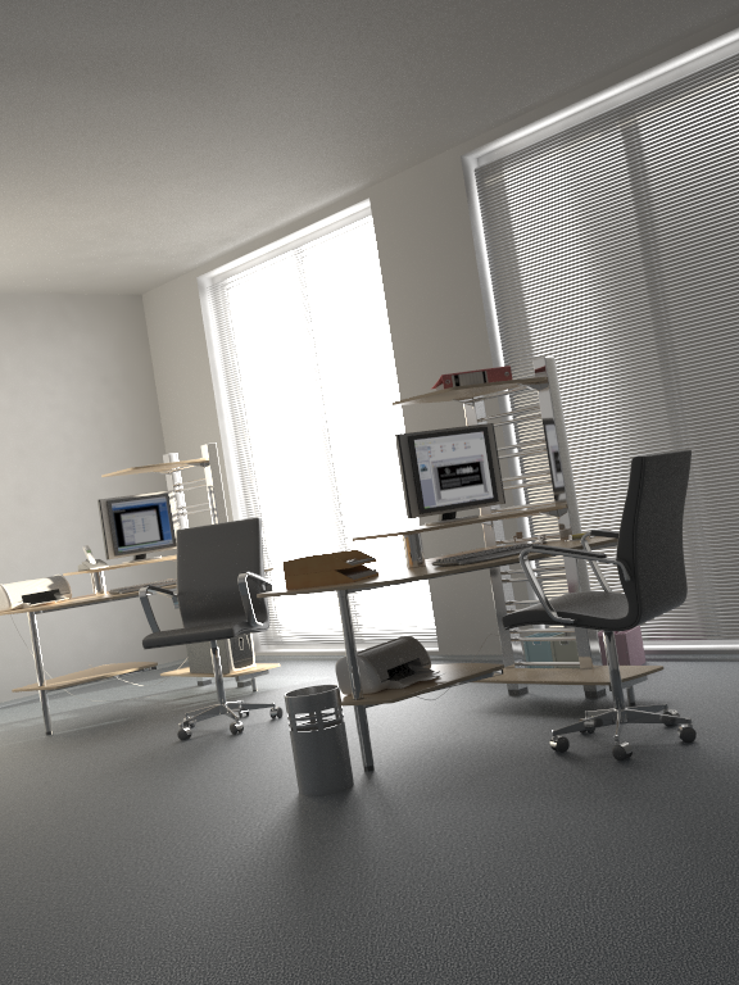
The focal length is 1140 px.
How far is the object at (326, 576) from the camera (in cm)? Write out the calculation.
Endpoints: (286, 580), (378, 574)
True size ≈ 37.2 cm
Apparent size = sqrt((378 - 286)^2 + (580 - 574)^2) = 92 px
Depth = focal length * true size / apparent size = 1140 * 37.2 / 92 = 461.0 cm
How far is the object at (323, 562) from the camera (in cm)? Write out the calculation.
Endpoints: (283, 568), (375, 559)
True size ≈ 37.2 cm
Apparent size = sqrt((375 - 283)^2 + (568 - 559)^2) = 92 px
Depth = focal length * true size / apparent size = 1140 * 37.2 / 92 = 461.0 cm
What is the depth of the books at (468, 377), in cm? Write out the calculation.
Endpoints: (433, 384), (511, 374)
True size ≈ 36.3 cm
Apparent size = sqrt((511 - 433)^2 + (384 - 374)^2) = 79 px
Depth = focal length * true size / apparent size = 1140 * 36.3 / 79 = 523.8 cm
